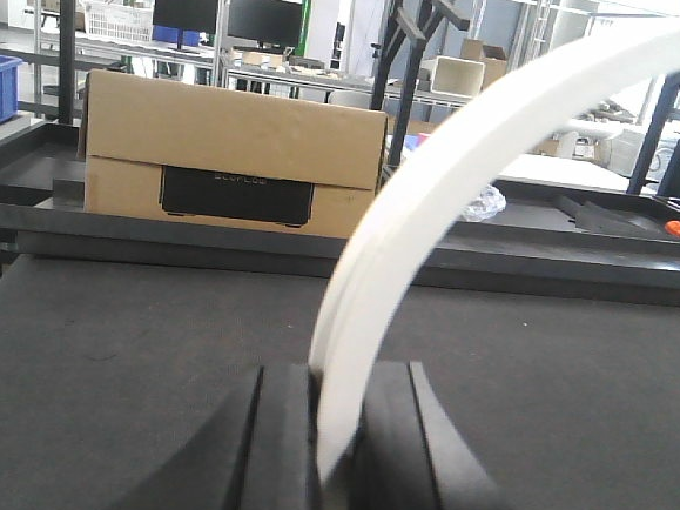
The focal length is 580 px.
Point to a cardboard box. [233, 158]
Where in the image do you see a white curved strip, and how far from the camera (in inches)? [431, 180], 3.3 inches
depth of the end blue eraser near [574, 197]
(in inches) Can't see any end blue eraser.
